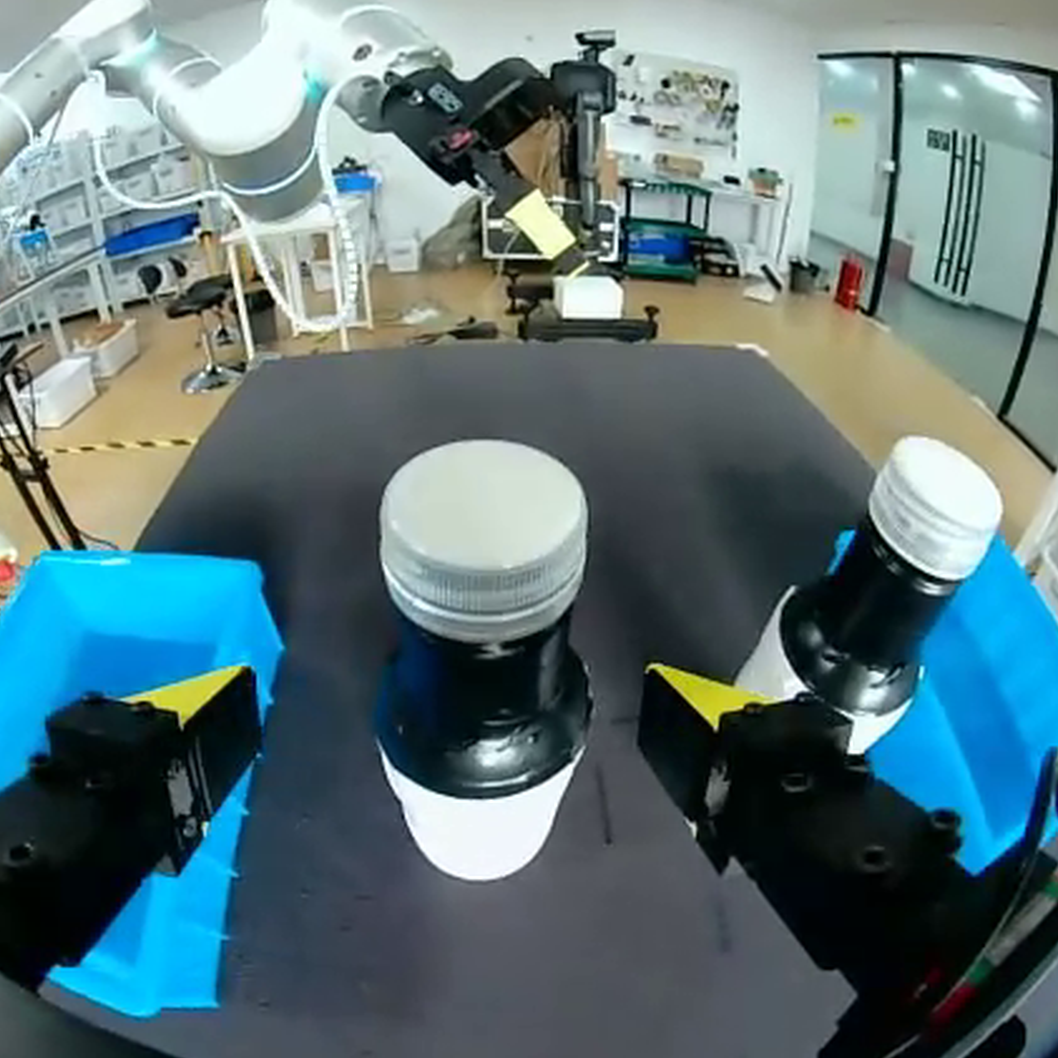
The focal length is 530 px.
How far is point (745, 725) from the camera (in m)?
0.072
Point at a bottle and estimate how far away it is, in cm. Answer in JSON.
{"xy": [840, 642], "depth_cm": 12.6}
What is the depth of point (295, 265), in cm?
254.0
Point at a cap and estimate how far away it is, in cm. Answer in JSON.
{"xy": [483, 518], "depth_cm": 9.1}
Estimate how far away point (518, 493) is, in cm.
9.6
